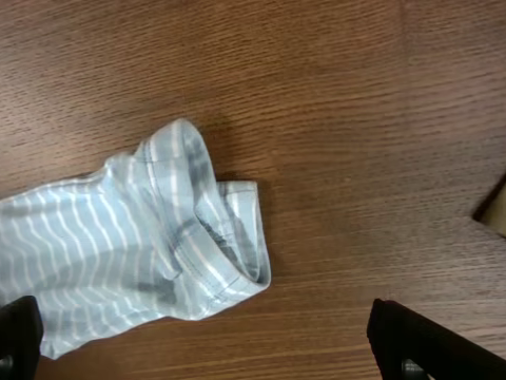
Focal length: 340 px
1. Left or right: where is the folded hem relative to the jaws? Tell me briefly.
Left, I think.
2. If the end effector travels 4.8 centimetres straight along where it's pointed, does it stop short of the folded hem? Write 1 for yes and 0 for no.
1
